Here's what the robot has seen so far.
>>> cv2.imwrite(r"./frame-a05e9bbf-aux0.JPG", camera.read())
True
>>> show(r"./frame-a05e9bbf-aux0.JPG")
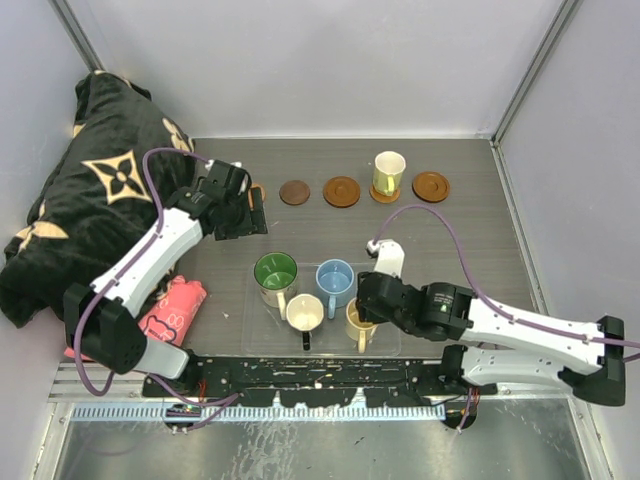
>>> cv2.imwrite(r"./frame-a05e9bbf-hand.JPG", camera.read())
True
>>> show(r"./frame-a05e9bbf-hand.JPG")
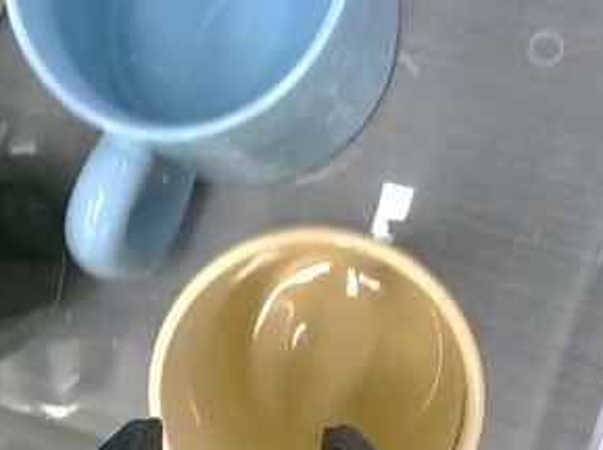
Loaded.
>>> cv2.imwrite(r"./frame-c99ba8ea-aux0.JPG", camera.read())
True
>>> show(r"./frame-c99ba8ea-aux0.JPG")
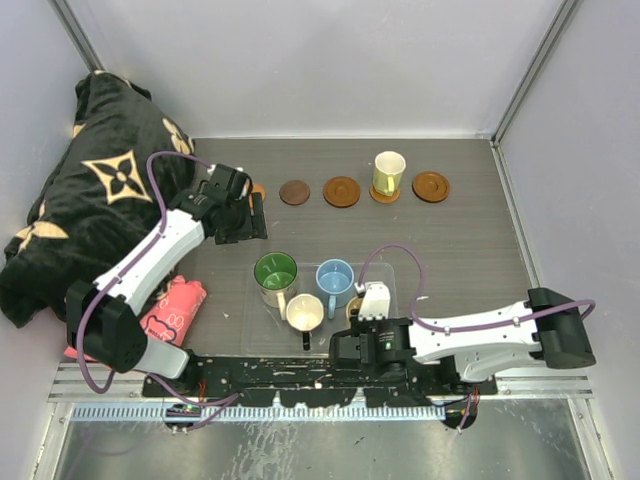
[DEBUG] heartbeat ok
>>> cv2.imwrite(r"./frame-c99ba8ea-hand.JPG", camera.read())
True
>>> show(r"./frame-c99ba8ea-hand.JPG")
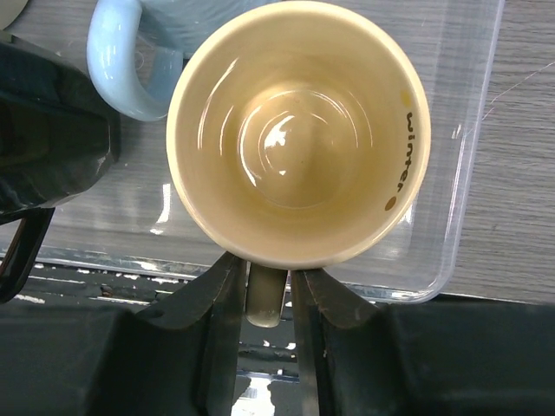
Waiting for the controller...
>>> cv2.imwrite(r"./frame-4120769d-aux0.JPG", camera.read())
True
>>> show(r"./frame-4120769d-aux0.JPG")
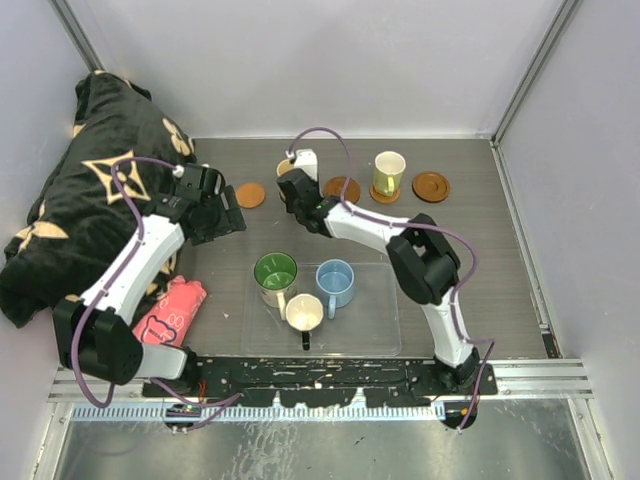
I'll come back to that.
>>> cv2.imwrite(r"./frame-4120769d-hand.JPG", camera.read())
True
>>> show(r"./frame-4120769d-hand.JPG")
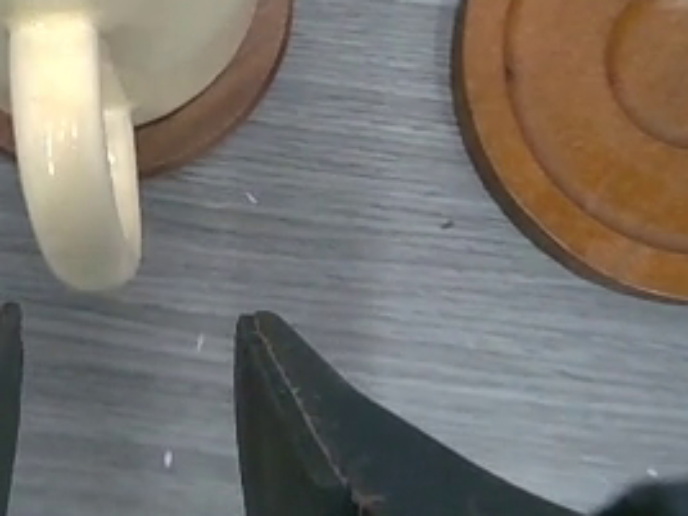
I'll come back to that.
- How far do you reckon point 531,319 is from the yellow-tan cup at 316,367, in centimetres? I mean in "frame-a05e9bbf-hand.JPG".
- 7.3 centimeters
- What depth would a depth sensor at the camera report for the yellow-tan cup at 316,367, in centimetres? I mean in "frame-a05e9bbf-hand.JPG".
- 27.9 centimeters
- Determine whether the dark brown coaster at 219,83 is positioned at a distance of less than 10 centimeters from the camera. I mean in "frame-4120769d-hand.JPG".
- nope
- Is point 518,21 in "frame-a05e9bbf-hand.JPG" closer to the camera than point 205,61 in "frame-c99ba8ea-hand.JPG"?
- nope
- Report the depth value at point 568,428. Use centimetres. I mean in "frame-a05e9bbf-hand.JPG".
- 27.4 centimeters
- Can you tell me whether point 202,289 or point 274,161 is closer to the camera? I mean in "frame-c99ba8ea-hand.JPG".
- point 202,289
